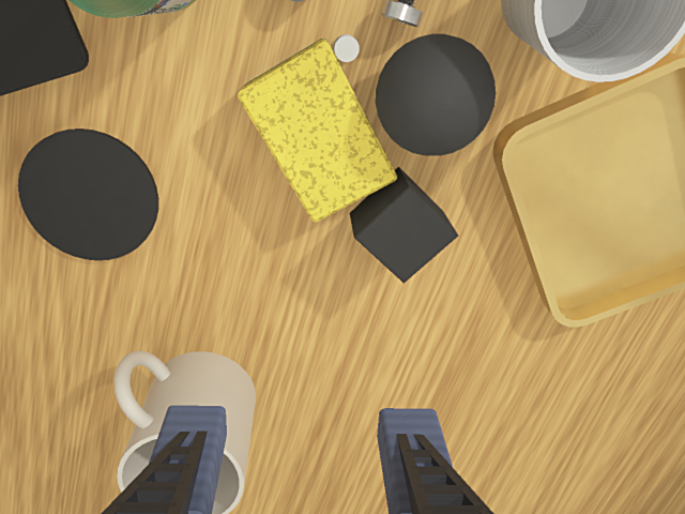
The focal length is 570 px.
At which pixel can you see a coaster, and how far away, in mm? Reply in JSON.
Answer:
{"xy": [88, 194], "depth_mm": 370}

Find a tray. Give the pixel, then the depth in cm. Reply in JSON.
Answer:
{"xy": [624, 190], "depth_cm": 39.0}

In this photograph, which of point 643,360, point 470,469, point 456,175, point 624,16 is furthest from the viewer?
point 470,469

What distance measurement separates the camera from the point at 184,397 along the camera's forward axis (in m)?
0.38

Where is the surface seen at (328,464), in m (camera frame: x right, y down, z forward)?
(-0.013, 0.174, 0.481)

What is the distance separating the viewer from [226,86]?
1.150ft

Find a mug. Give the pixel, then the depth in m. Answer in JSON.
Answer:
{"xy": [188, 388], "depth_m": 0.389}

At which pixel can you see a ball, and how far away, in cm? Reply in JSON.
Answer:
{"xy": [435, 94], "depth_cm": 29.5}

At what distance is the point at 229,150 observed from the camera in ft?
1.20

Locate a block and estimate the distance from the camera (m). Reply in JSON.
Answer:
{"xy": [401, 226], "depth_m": 0.346}

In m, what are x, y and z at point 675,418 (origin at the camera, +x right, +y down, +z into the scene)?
(0.271, 0.131, 0.478)

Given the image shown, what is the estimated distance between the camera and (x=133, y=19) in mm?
332

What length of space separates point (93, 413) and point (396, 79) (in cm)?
34.7

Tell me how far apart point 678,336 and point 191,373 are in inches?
14.38

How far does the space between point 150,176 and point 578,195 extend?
0.931 ft

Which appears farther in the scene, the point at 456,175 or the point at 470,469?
the point at 470,469

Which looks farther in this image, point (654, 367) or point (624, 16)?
point (654, 367)

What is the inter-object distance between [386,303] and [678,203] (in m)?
0.21

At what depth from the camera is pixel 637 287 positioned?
0.42m

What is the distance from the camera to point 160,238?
1.277 feet

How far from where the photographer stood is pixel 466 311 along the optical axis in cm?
42.6

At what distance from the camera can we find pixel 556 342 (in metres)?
0.44

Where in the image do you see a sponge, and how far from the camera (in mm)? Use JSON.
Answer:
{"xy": [317, 131], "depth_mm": 333}
